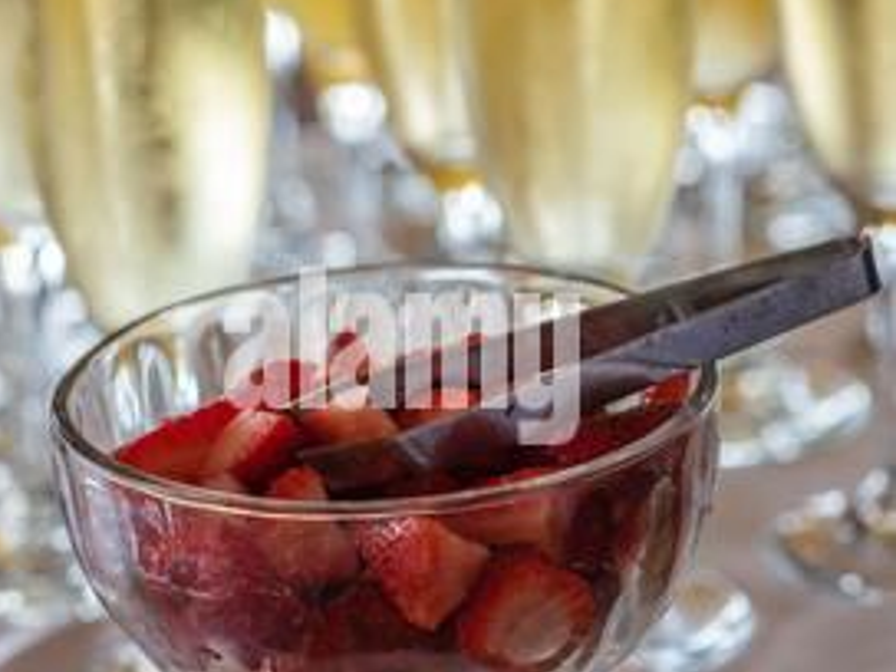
### Not the length, the width: how wide is the strawberry slice at (525, 614)?
2.3 cm.

### What is the true length of the pile of red strawberries, not its size in pixels?
[a] 9.2 cm
[b] 13.6 cm
a

### closer to camera: the pile of red strawberries or the champagne flute at (140, 90)?
[a] the pile of red strawberries
[b] the champagne flute
a

